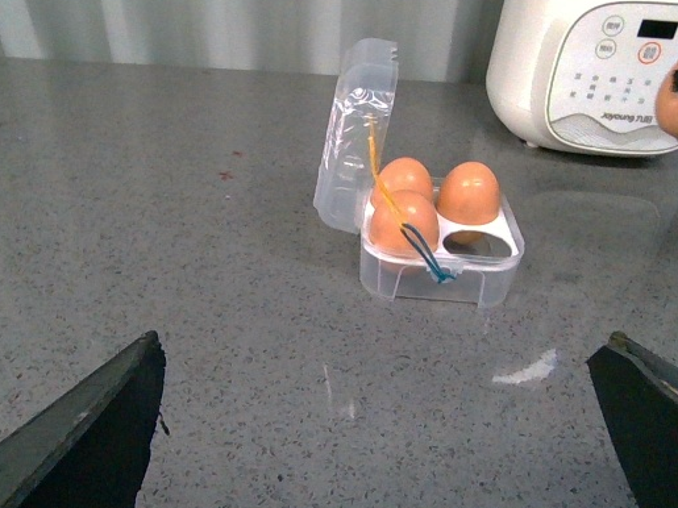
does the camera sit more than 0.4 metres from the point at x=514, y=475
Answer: No
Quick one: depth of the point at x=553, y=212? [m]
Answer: ~0.438 metres
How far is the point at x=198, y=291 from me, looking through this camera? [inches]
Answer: ~12.8 inches
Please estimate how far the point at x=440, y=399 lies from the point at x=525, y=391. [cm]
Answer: ~4.6 centimetres
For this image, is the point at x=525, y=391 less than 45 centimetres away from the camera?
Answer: Yes
